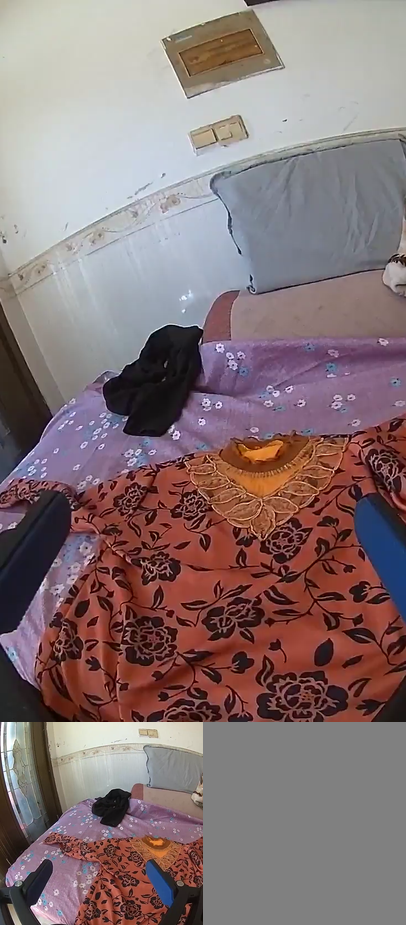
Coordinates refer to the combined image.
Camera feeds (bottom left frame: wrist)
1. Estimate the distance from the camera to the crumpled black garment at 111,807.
It's roughly 75.8 cm from the lens.
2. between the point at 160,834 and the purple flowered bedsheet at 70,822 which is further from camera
Farther: the purple flowered bedsheet at 70,822
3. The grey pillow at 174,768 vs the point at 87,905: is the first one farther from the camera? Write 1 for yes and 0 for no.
1
